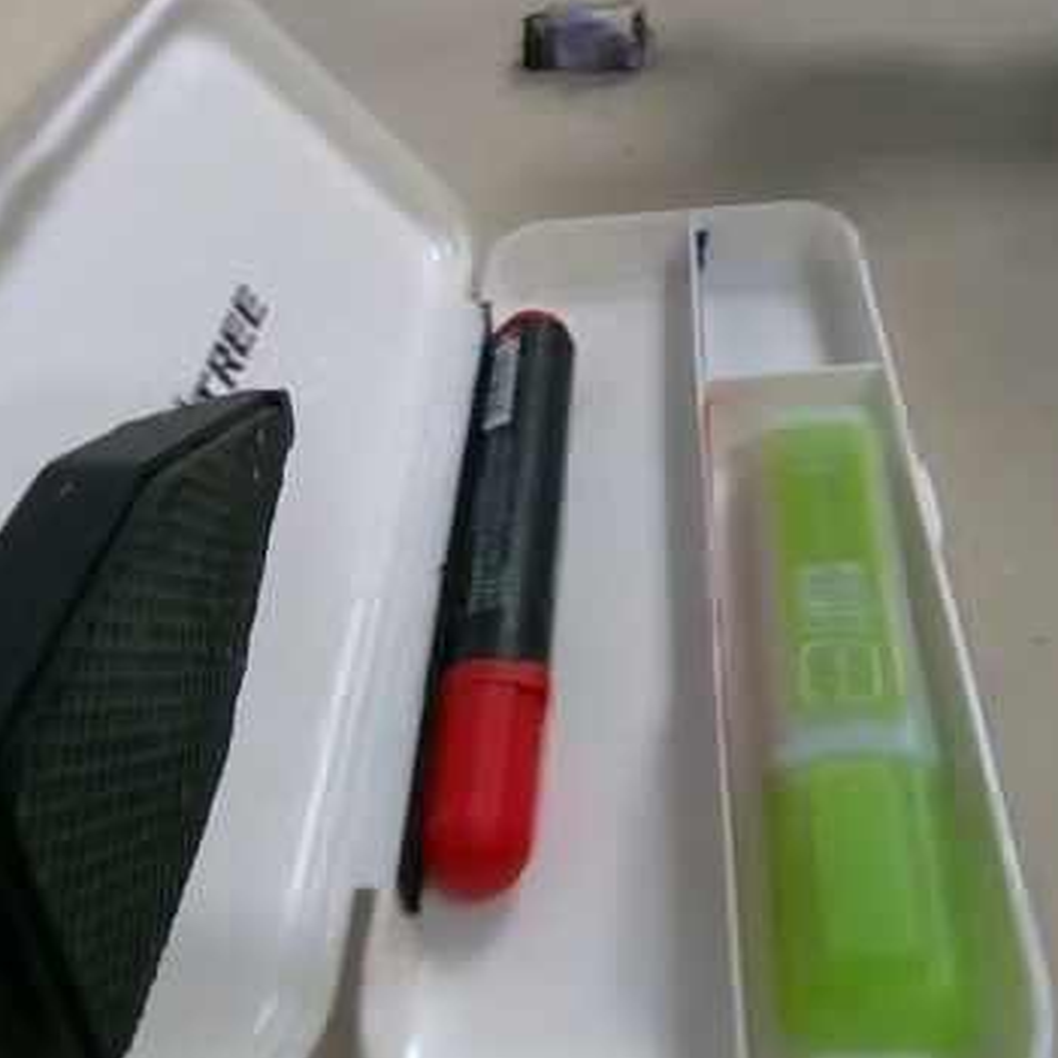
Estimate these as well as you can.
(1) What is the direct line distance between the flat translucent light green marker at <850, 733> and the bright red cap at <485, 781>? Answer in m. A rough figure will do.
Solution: 0.05
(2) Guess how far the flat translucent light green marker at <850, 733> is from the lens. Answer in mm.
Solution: 172
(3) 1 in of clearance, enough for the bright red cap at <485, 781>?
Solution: yep
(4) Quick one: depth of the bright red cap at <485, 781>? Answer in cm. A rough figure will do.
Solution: 17
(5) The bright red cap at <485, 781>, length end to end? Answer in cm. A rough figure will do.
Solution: 3
